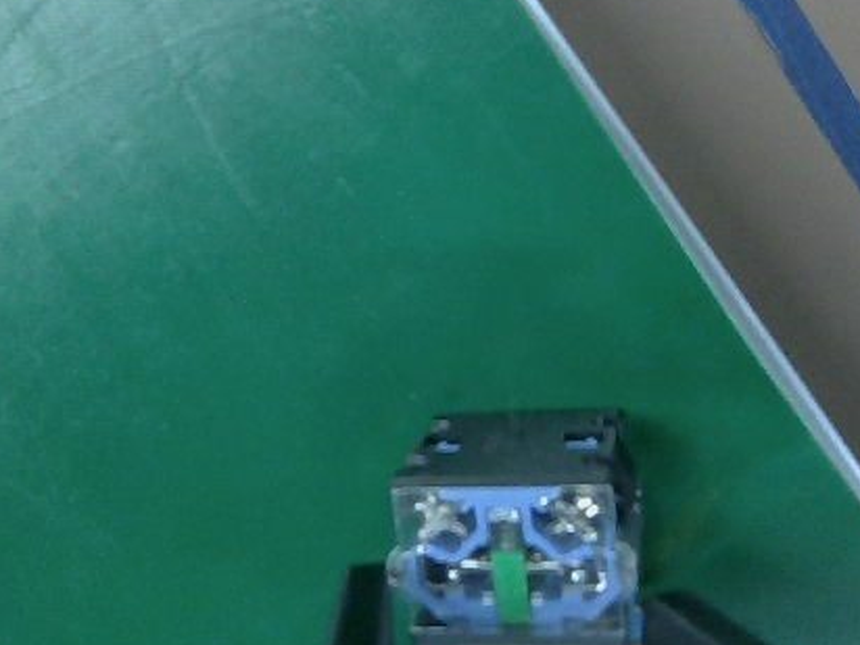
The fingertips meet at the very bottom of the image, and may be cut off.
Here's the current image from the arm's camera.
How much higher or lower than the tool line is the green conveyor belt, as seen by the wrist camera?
73 mm up
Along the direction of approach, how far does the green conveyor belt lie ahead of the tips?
5 mm
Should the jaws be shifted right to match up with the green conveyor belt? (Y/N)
N
